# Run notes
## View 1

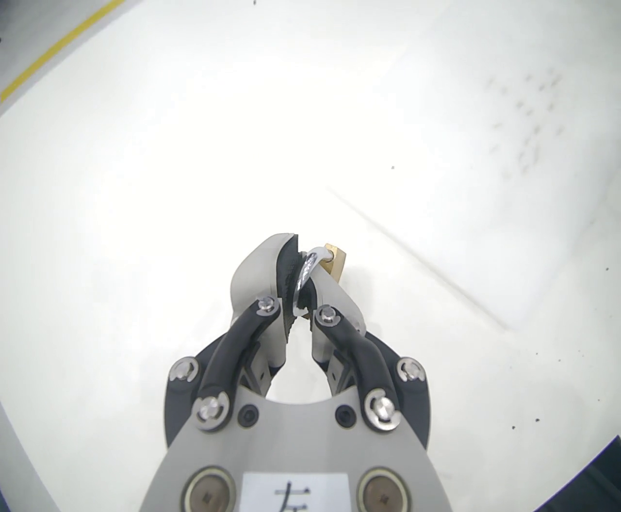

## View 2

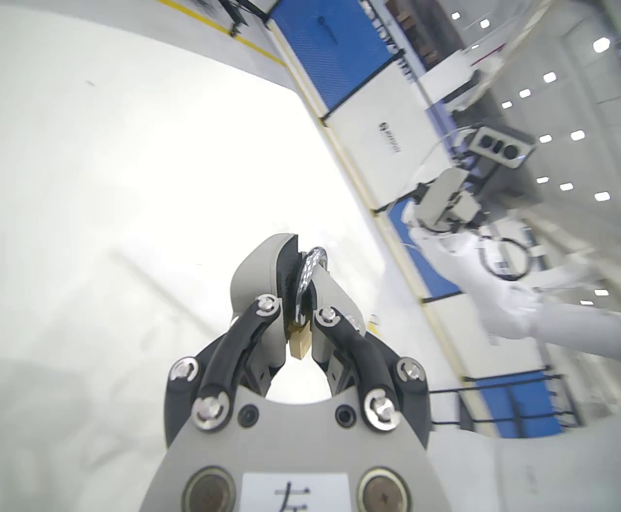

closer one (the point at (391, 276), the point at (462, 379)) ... the point at (391, 276)
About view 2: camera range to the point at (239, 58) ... 206.4 cm
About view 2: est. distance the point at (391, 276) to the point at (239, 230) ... 308.7 cm
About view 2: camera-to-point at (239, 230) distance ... 30.0 cm
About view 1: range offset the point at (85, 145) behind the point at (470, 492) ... 4.3 cm
